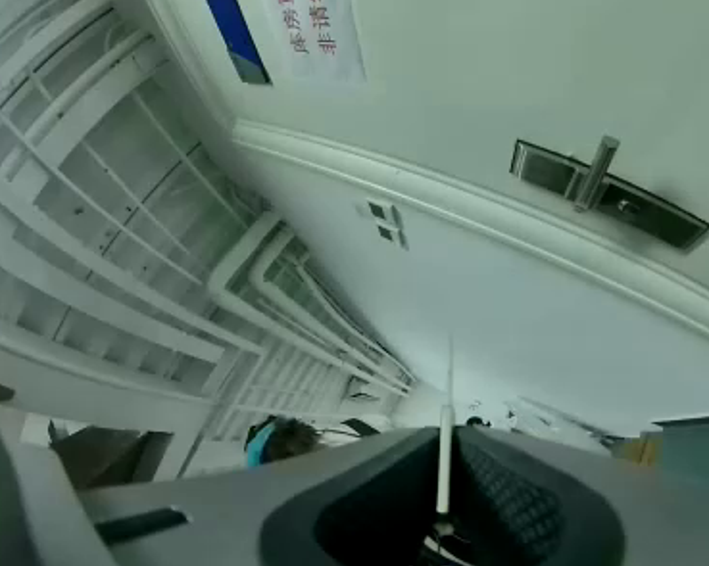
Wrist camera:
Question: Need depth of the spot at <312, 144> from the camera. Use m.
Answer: 0.781

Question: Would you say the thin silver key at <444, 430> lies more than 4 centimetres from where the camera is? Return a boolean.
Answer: True

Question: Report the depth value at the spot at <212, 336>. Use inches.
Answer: 73.0

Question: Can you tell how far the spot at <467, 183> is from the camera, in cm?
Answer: 53.5

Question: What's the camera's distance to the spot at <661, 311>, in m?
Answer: 0.368

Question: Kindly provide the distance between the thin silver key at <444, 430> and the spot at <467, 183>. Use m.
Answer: 0.544

